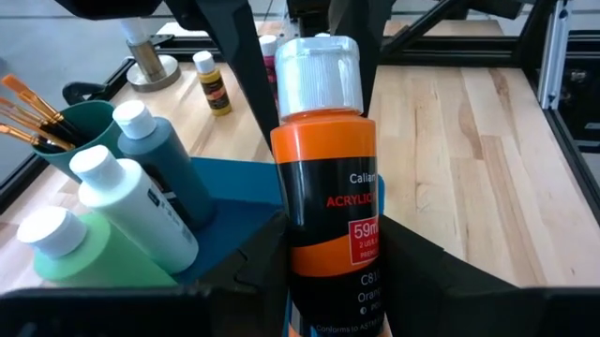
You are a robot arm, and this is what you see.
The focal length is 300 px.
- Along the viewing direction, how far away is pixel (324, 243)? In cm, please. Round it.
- 8 centimetres.
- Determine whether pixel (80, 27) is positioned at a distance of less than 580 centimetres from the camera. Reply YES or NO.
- YES.
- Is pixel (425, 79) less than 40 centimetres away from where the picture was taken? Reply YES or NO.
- NO.
